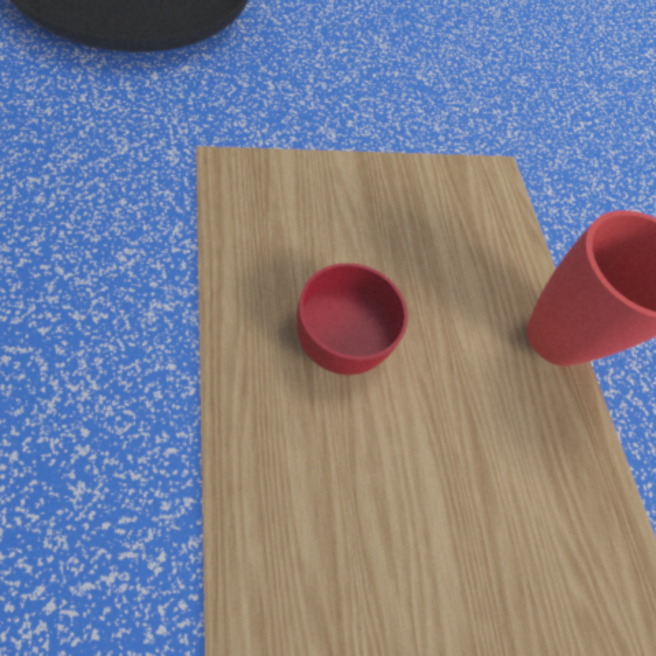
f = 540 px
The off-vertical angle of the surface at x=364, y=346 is 90 deg.
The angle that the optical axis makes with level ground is 60 deg.
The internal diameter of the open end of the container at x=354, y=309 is 5.0 centimeters.
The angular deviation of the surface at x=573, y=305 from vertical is 5 deg.
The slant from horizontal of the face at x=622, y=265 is 83 deg.
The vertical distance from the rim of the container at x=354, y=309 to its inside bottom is 1.8 centimeters.
